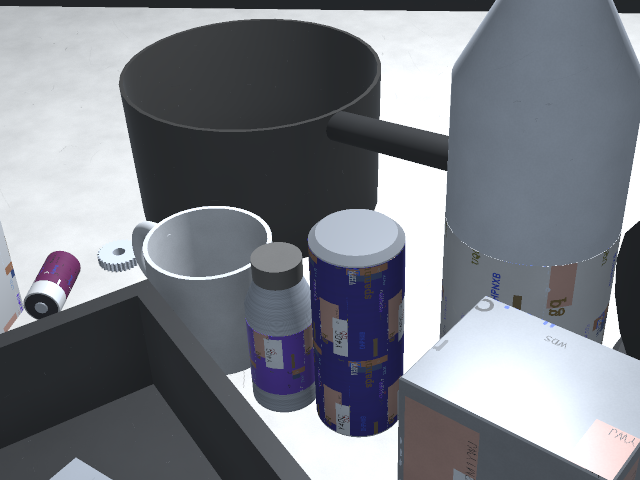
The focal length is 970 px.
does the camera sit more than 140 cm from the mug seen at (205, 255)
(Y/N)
N
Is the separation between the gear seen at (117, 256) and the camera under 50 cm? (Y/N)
N
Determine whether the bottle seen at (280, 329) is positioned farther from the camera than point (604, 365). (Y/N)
Y
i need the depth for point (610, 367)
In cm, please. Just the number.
39.2
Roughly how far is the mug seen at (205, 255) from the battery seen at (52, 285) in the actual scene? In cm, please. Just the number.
10.9
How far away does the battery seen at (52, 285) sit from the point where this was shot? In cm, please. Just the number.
67.8
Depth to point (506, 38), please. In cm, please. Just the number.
42.0
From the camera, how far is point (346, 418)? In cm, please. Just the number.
57.0
